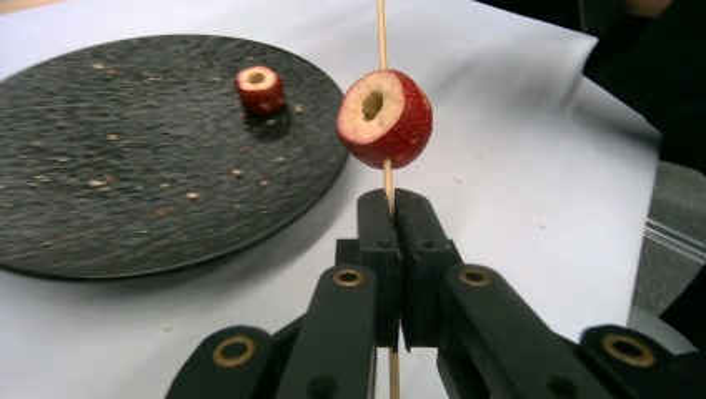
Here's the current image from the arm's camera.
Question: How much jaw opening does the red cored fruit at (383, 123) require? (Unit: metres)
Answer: 0.026 m

